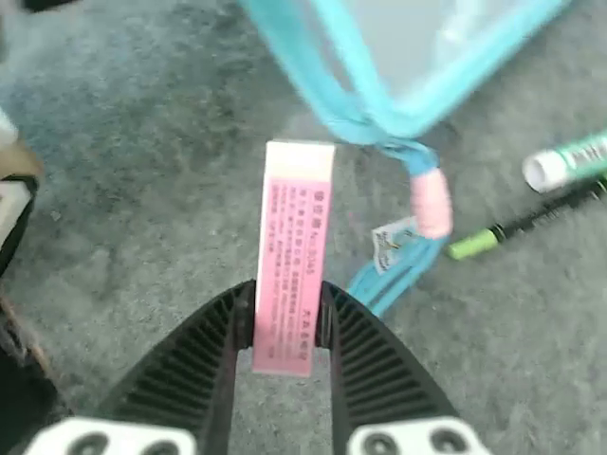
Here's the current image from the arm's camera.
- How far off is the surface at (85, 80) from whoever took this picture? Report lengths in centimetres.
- 21.7 cm
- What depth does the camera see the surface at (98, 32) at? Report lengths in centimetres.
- 21.6 cm
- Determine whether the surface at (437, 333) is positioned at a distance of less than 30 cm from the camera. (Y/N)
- Y
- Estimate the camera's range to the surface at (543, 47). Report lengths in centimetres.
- 24.6 cm
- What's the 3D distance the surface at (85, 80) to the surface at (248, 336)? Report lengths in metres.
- 0.173 m
